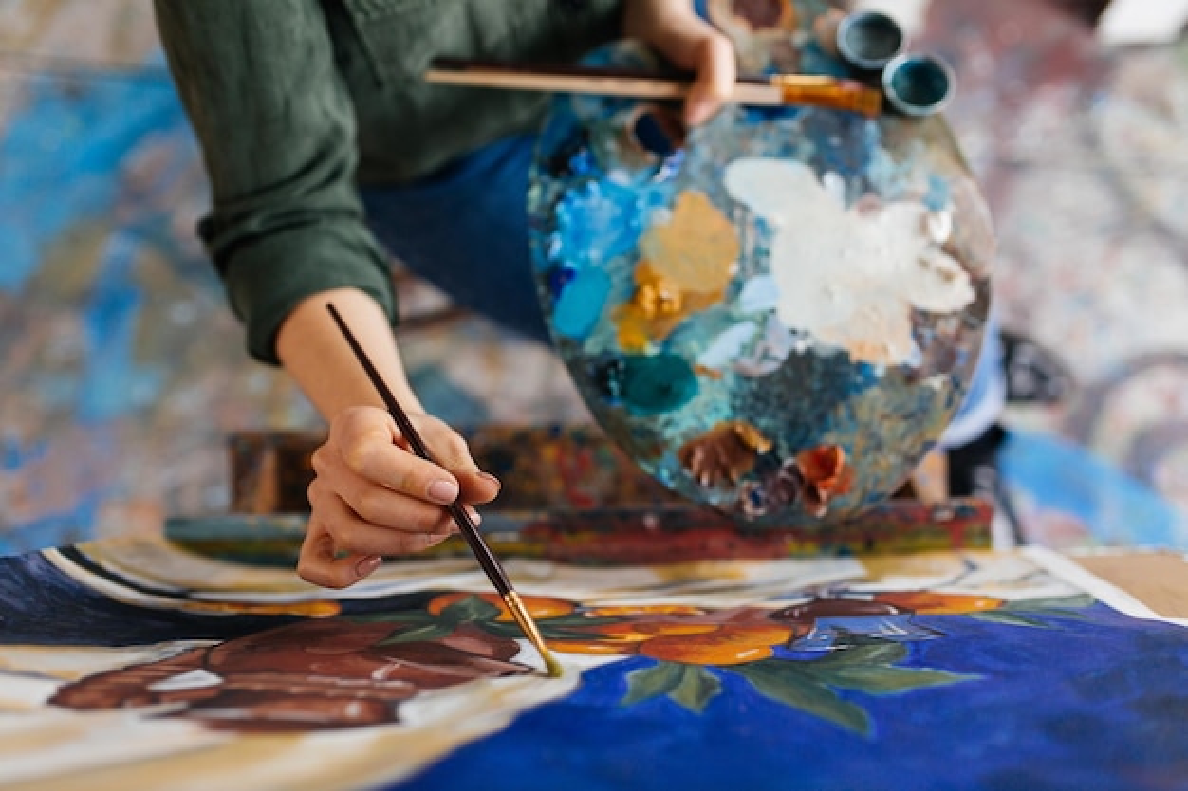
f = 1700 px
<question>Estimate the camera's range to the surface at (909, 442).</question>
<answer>roughly 0.976 metres</answer>
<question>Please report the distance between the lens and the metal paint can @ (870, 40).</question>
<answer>roughly 1.040 metres</answer>
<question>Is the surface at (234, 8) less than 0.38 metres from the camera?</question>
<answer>no</answer>
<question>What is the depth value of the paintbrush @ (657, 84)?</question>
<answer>roughly 1.012 metres</answer>
